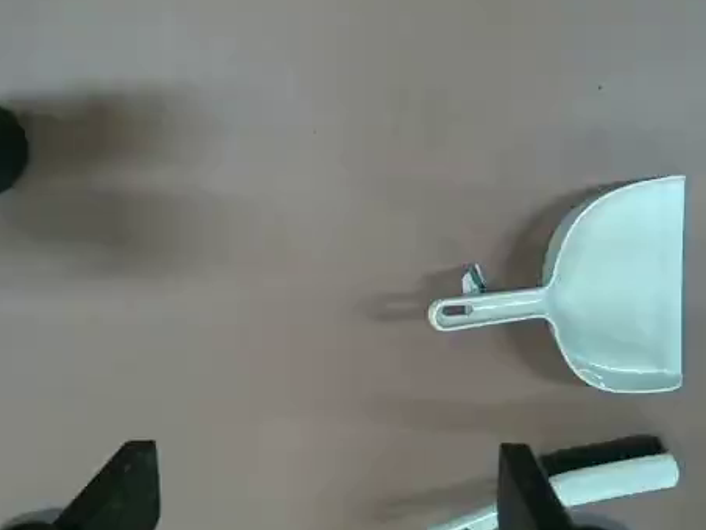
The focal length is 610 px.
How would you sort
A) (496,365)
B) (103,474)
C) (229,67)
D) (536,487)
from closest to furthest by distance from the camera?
1. (536,487)
2. (103,474)
3. (229,67)
4. (496,365)

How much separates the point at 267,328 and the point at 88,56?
33.7 centimetres

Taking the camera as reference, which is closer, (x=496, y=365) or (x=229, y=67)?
(x=229, y=67)

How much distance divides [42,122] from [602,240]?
60.2 centimetres

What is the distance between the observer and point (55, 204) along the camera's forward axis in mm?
645

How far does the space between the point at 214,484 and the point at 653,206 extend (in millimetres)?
575

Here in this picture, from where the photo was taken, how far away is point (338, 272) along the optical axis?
0.654 metres

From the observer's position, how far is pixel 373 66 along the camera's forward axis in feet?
2.030

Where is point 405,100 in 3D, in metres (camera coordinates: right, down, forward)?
(0.055, -0.171, 0.624)

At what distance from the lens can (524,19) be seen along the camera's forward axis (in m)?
0.610

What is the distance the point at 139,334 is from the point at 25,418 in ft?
0.546

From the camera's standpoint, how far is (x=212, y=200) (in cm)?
64.3

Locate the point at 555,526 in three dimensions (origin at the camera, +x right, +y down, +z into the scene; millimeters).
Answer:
(36, 47, 108)

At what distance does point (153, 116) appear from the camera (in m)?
0.629

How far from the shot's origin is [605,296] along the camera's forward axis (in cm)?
64.6

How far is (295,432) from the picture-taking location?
68.4 centimetres

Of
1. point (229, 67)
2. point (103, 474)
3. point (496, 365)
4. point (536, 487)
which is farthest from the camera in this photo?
point (496, 365)

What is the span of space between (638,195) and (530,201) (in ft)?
0.369

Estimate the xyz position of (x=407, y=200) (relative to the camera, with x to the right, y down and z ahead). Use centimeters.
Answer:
(5.8, -6.9, 64.2)

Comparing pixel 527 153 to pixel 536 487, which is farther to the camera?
pixel 527 153

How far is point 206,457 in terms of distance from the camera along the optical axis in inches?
27.17

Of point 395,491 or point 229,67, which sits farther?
point 395,491

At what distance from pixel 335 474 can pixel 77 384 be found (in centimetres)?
30.7
